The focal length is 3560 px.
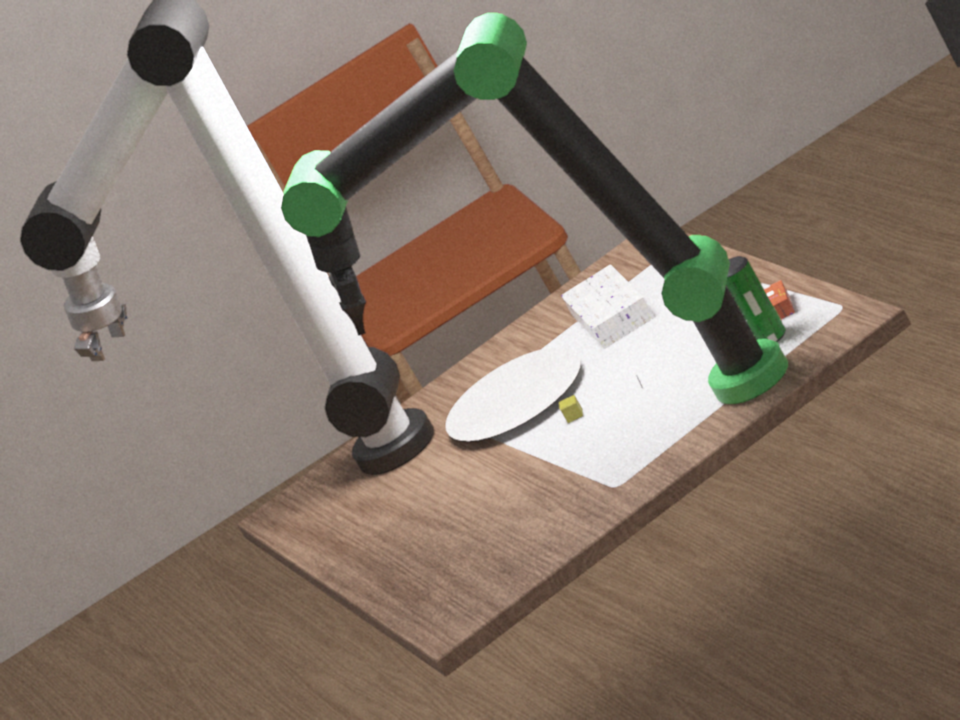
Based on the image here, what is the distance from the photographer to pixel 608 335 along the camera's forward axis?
5.465 meters

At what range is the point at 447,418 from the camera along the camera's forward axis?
5.500m

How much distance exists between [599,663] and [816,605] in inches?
17.27

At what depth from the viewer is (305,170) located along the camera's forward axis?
16.568 ft

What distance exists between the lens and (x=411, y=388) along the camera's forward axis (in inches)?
269.79

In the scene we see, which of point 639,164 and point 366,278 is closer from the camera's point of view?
point 366,278

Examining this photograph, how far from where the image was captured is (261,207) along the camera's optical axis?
209.47 inches

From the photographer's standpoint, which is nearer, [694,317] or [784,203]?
[694,317]

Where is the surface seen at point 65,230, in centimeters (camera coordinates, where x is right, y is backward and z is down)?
(-62.3, -535.1, -19.5)

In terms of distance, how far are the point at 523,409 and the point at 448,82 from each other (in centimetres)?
68.8

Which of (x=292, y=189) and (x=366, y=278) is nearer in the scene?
(x=292, y=189)

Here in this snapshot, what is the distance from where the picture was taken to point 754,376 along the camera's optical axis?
16.593ft

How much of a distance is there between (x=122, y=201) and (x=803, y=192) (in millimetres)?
1452

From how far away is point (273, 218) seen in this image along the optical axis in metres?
5.332

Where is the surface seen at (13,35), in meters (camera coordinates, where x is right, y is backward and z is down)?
(-0.954, -7.275, -0.663)

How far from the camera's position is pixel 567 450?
523.6 centimetres

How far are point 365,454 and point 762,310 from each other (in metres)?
0.709
